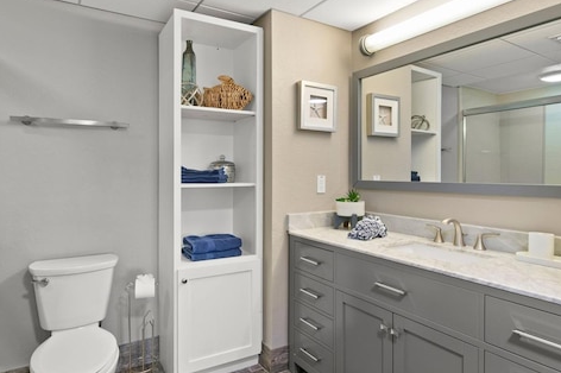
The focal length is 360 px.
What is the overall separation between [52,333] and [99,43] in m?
1.73

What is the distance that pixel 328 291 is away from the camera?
80.8 inches

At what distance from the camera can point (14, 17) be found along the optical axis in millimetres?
1900

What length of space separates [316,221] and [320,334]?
0.70 meters

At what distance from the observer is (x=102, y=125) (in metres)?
2.12

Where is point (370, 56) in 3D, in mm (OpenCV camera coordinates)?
(612, -903, 2495)

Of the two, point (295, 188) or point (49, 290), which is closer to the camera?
point (49, 290)

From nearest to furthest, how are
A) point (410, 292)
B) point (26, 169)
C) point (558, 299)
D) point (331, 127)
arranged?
point (558, 299), point (410, 292), point (26, 169), point (331, 127)

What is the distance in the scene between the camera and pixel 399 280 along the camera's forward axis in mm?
1672

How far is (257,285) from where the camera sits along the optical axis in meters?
2.33

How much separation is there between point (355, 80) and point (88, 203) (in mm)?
1962

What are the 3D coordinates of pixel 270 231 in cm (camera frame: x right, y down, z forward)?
(-7, 28, 231)

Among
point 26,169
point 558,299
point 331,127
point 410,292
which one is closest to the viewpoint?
point 558,299

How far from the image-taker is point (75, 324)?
194 cm

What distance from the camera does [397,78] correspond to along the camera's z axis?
2.32 metres

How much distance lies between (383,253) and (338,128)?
3.53 feet

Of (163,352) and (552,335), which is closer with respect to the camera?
(552,335)

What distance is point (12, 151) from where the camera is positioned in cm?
193

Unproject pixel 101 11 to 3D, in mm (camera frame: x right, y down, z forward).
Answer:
(-1142, -1118, 2153)

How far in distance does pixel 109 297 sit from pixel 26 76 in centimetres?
142

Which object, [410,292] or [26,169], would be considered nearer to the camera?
[410,292]

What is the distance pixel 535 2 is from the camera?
1721 millimetres

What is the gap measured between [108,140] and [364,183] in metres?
1.73
